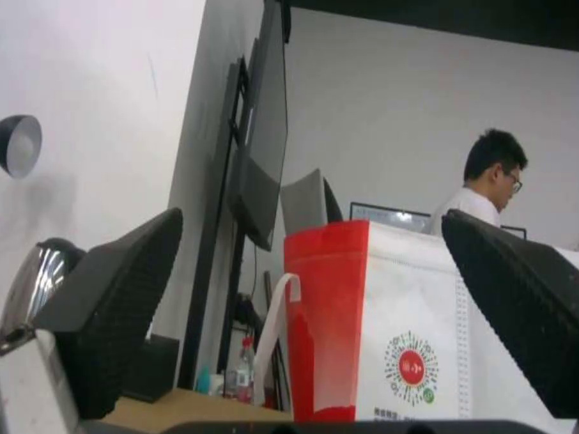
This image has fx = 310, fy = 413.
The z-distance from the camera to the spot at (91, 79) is ninety-seven centimetres.
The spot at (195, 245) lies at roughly one hundred sixteen centimetres from the camera.
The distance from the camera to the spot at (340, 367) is thirty centimetres.
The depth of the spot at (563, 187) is three hundred centimetres.
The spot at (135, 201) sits ninety-one centimetres from the camera.
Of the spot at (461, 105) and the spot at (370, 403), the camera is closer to the spot at (370, 403).
